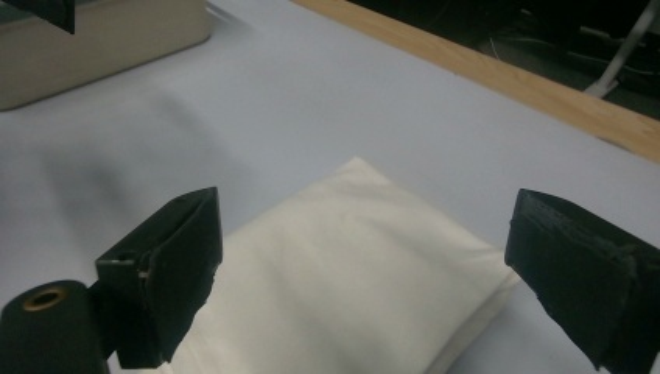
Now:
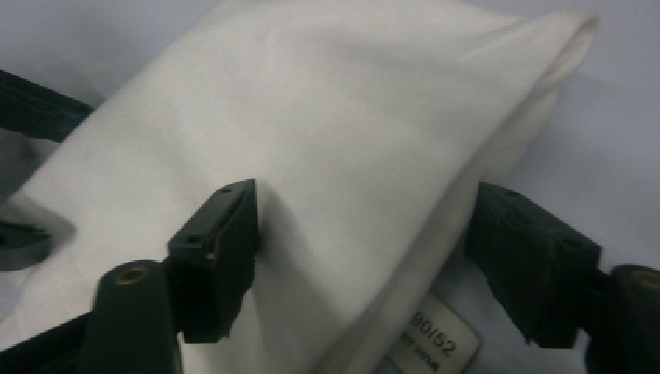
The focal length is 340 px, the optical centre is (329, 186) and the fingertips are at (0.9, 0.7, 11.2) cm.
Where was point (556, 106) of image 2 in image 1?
[509, 297]
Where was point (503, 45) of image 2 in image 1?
[480, 264]
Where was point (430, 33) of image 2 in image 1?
[440, 242]
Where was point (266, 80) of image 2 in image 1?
[344, 241]
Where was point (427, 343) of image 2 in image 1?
out of view
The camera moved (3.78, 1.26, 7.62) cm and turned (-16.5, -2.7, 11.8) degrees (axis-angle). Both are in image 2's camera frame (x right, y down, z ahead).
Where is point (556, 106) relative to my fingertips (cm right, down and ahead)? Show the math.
In image 1: (509, 297)
Lens distortion: small
With the camera's turn undone = (509, 297) rotated by (16.5, 2.7, -11.8) degrees = (532, 158)
Shift in y = 158 − 106 = 52 px
Pixels from centre = 158 − 186 = -28 px
Depth = (focal length × move down − pixels from centre × move ahead) ÷ shift = (340 × 1.26 − (-28) × 7.62) ÷ 52 = (428.4 − (-213.36)) ÷ 52 = 641.76 ÷ 52 = 12.3 cm
Right of the camera = (x − centre x) × depth ÷ focal length = (556 − 329) × 12.3 ÷ 340 = 8.2 cm
Down from the camera = (y − centre y) × depth ÷ focal length = (106 − 186) × 12.3 ÷ 340 = -2.9 cm
From the fingertips = (right, down, depth) − fingertips = (8.2, -2.9, 12.3) − (0.9, 0.7, 11.2) = (7.3, -3.6, 1.1) cm
Between the fingers? no
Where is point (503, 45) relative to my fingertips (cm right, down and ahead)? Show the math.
In image 1: (480, 264)
Lens distortion: small
With the camera's turn undone = (480, 264) rotated by (16.5, 2.7, -11.8) degrees = (501, 132)
Shift in y = 132 − 45 = 87 px
Pixels from centre = 132 − 186 = -54 px
Depth = (focal length × move down − pixels from centre × move ahead) ÷ shift = (340 × 1.26 − (-54) × 7.62) ÷ 87 = (428.4 − (-411.48)) ÷ 87 = 839.88 ÷ 87 = 9.7 cm
Right of the camera = (x − centre x) × depth ÷ focal length = (503 − 329) × 9.7 ÷ 340 = 5.0 cm
Down from the camera = (y − centre y) × depth ÷ focal length = (45 − 186) × 9.7 ÷ 340 = -4.0 cm
From the fingertips = (right, down, depth) − fingertips = (5.0, -4.0, 9.7) − (0.9, 0.7, 11.2) = (4.1, -4.7, -1.5) cm
Between the fingers? no
